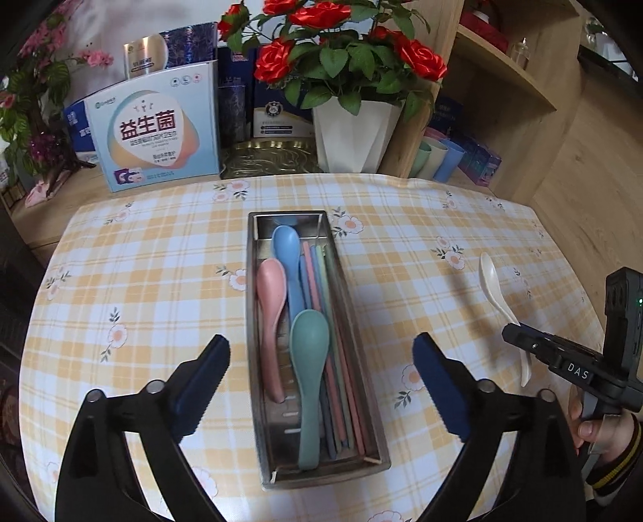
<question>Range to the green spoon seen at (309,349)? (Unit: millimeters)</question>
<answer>Roughly 215 millimeters from the viewpoint.</answer>
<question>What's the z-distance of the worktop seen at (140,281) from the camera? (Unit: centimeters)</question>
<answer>The depth is 25.1 centimeters.</answer>
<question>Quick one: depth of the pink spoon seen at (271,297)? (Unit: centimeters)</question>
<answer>About 25.2 centimeters.</answer>
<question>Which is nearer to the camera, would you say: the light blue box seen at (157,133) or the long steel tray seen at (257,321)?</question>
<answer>The long steel tray is closer to the camera.</answer>
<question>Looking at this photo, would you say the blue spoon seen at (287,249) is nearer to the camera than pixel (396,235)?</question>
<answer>yes</answer>
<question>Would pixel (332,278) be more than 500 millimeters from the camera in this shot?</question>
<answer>no</answer>
